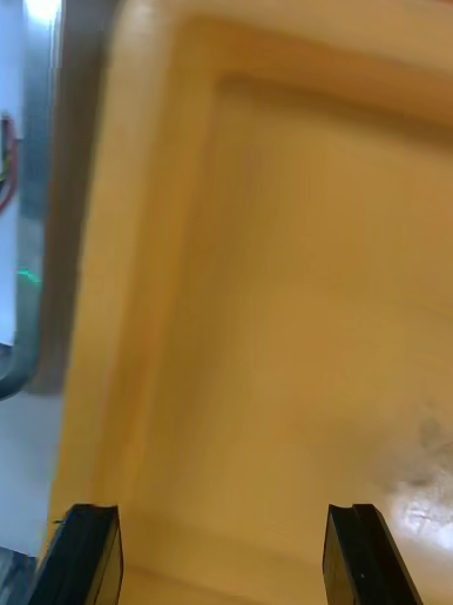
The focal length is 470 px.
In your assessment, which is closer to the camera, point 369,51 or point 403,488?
point 369,51

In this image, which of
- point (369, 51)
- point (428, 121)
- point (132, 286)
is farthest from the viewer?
point (428, 121)

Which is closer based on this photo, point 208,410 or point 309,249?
point 309,249

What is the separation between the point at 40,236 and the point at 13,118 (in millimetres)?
54

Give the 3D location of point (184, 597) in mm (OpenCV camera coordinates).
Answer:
(-23, 164, 259)

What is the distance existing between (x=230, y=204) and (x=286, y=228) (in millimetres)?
26

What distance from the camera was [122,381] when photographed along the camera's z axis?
0.588 feet

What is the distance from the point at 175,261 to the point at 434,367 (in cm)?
12.5

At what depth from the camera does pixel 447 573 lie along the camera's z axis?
241 millimetres

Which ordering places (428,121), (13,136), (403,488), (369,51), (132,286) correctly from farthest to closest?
(403,488) → (13,136) → (428,121) → (132,286) → (369,51)

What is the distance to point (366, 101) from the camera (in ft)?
0.57

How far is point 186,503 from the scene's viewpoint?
24.9 cm

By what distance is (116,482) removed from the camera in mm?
231

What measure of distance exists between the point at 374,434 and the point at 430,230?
0.10 m

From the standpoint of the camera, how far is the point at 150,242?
0.17m

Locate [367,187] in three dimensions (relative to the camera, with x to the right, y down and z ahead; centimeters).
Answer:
(5.8, -4.7, 18.8)

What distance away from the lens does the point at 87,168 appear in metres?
0.20

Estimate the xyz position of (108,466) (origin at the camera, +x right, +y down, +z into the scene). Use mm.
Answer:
(-50, 70, 198)

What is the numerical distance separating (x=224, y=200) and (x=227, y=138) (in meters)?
0.03

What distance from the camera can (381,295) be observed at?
0.20m

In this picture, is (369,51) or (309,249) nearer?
(369,51)

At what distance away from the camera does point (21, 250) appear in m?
0.20

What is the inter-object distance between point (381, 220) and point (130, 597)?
234mm
